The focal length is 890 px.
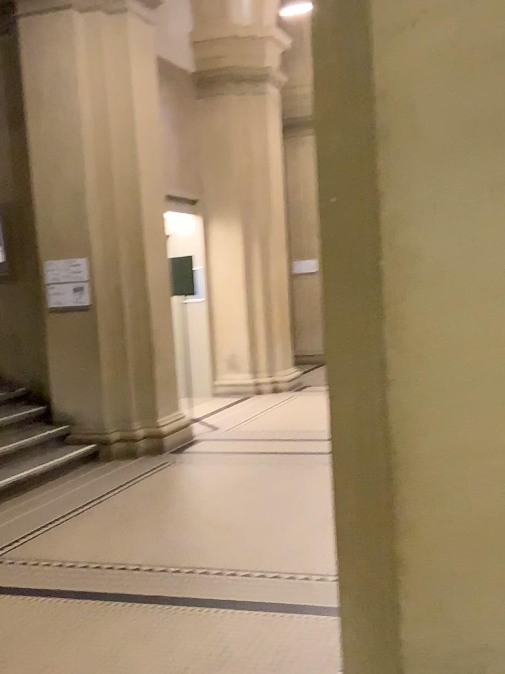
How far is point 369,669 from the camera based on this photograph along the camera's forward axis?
2249mm

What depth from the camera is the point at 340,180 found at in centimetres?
221

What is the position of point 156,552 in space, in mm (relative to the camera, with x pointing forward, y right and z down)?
(4897, -534, 1199)

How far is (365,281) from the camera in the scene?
2176 mm

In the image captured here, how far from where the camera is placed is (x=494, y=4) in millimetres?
1873

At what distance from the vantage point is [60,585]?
447 centimetres

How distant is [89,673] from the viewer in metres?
3.45

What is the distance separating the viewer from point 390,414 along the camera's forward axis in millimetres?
2064

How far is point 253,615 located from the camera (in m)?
3.99

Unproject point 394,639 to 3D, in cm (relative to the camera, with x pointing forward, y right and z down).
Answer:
(223, 36, 77)

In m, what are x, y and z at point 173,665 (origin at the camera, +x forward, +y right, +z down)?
(3.49, -0.32, 1.31)

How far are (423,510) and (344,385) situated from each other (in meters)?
0.38

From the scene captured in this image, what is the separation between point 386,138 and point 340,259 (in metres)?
0.35

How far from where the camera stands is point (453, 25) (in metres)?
1.90
